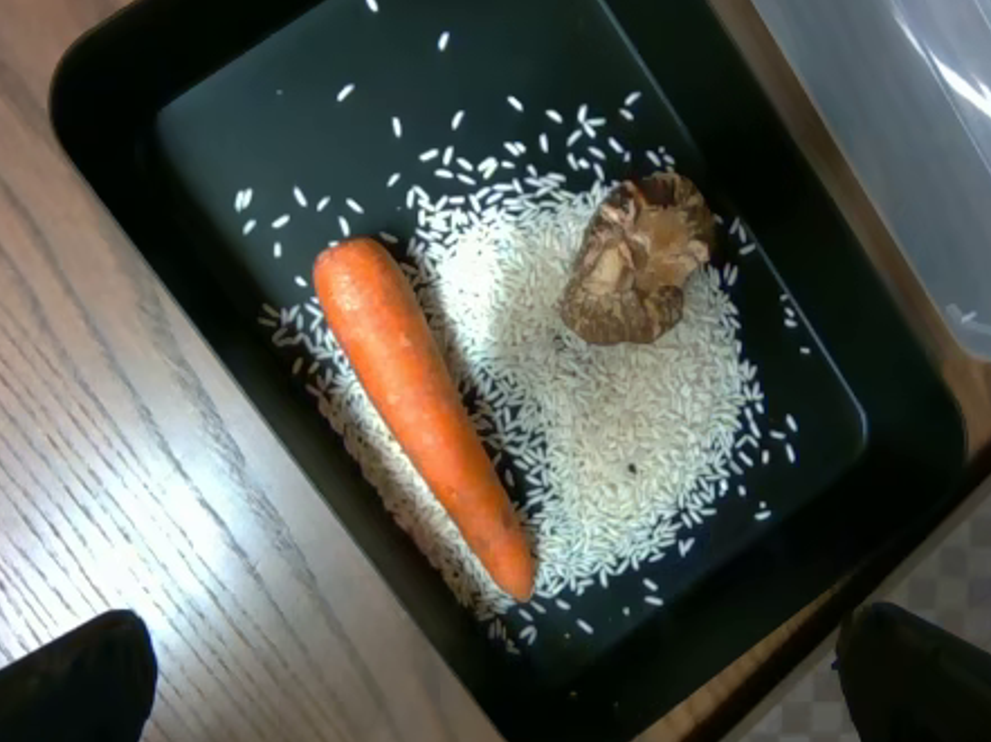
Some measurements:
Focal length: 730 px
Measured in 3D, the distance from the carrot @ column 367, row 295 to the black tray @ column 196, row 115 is 0.090 m.
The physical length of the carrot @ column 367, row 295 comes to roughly 0.131 m.
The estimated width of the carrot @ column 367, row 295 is 0.023 m.
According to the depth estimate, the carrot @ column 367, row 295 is 0.225 m from the camera.
